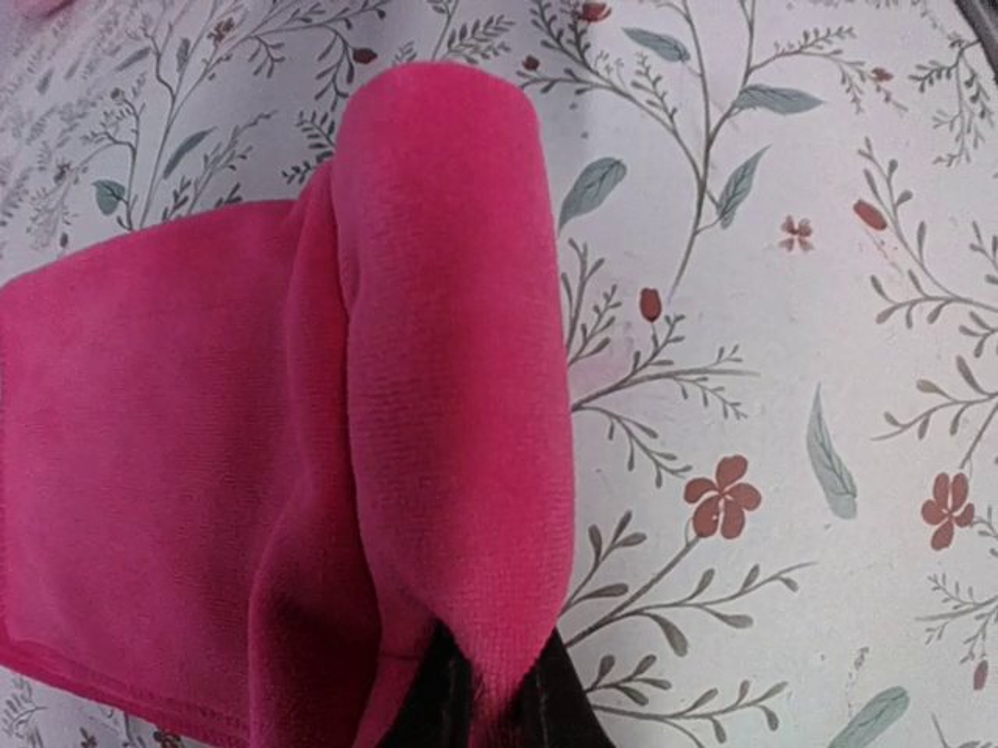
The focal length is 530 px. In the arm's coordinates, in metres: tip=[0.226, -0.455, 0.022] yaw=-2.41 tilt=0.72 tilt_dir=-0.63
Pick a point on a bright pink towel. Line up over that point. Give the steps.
Bright pink towel: at (181, 354)
Going straight down, the gripper lands at: (496, 635)
Gap right in the image: about -0.088 m
Gap up in the image: about 0.063 m
Image right, in the arm's axes = (cos(yaw), sin(yaw)) = (cos(-2.41), sin(-2.41)) = (-0.744, -0.668)
Image up, in the arm's axes = (-sin(yaw), cos(yaw)) = (0.668, -0.744)
Move = gap right * image right + gap up * image up = -0.088 * (-0.744, -0.668) + 0.063 * (0.668, -0.744) = (0.108, 0.012) m
Goal = tip + move = (0.226, -0.455) + (0.108, 0.012) = (0.334, -0.443) m
Distance to move = sqrt(0.108^2 + 0.012^2) = 0.109 m
Already lined up (within 0.02 m)? 0.109 >= 0.02, so no
